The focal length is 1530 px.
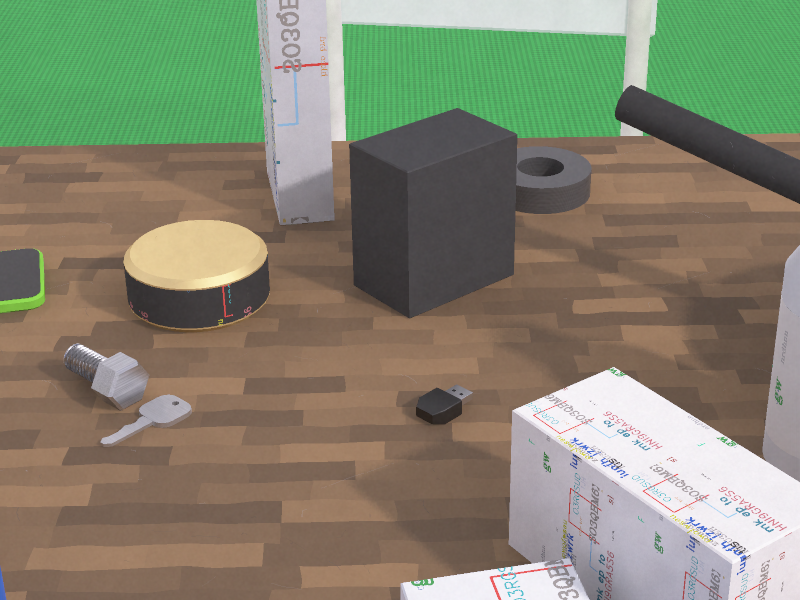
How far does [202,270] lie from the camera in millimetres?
883

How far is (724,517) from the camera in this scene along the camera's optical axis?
60.8 cm

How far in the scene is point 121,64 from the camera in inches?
142.34

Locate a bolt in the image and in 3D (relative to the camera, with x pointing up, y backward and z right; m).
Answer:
(109, 375), at (-0.040, -0.810, -0.154)

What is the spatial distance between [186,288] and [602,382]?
0.28 metres

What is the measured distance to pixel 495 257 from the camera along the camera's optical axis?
928 millimetres

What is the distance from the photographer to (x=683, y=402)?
2.687 feet

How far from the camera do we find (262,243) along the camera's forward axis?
916 millimetres

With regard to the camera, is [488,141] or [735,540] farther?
[488,141]

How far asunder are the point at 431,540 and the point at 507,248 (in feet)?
0.86

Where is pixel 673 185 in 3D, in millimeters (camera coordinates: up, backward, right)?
(79, -1056, 189)

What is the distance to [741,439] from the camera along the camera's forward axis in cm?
78.8

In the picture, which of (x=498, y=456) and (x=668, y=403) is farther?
(x=498, y=456)

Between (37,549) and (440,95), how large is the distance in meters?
2.77

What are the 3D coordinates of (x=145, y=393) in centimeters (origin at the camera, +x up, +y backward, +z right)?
(-5.1, -83.4, -13.9)

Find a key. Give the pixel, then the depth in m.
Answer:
(153, 415), 0.810 m

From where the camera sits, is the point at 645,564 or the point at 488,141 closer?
the point at 645,564

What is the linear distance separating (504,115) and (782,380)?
8.554 feet

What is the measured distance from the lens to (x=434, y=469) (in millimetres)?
769
